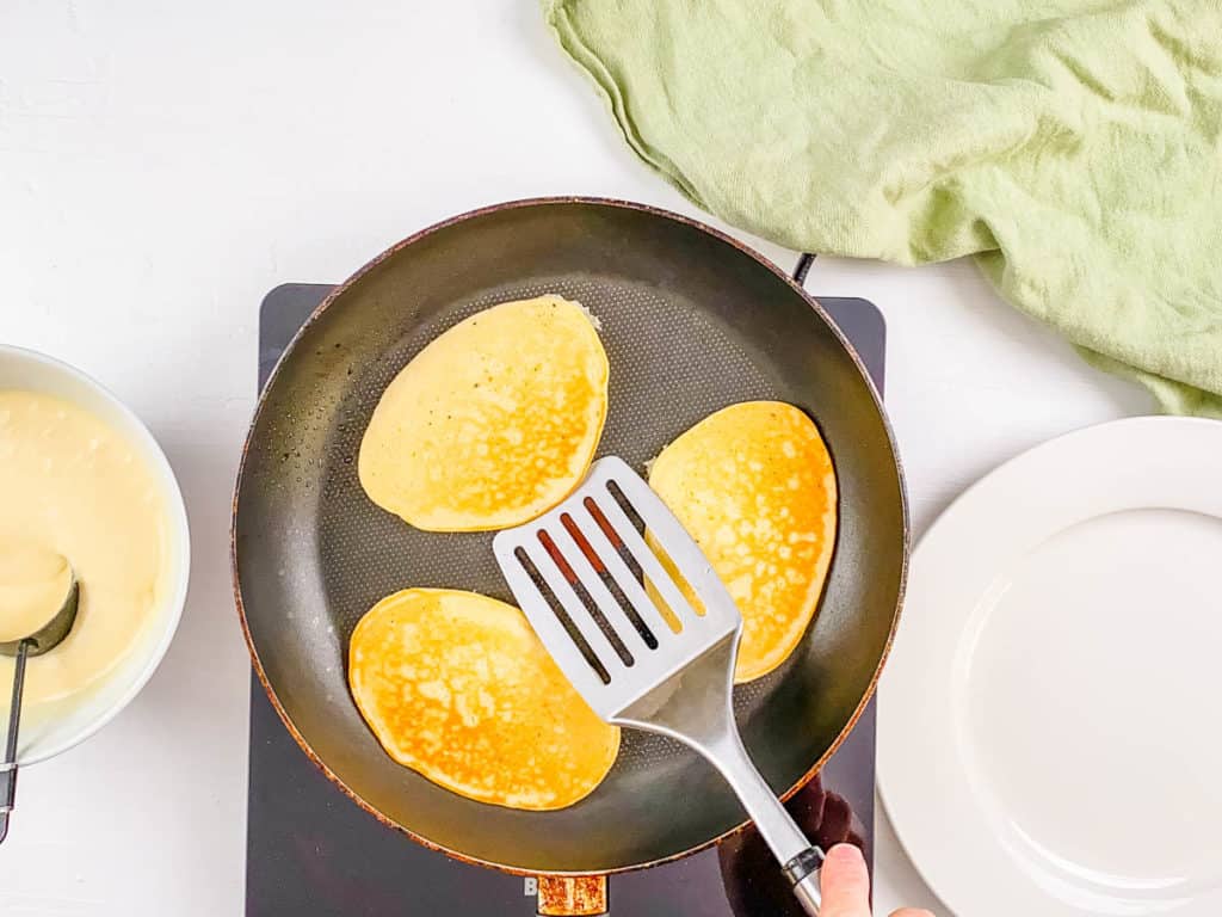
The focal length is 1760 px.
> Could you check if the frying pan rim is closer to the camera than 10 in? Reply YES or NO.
NO
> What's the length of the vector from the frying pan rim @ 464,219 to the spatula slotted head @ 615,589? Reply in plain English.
About 6.7 in apart.
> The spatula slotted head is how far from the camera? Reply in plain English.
It's 29.9 in away.
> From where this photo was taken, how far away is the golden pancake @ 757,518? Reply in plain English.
30.0 in from the camera.
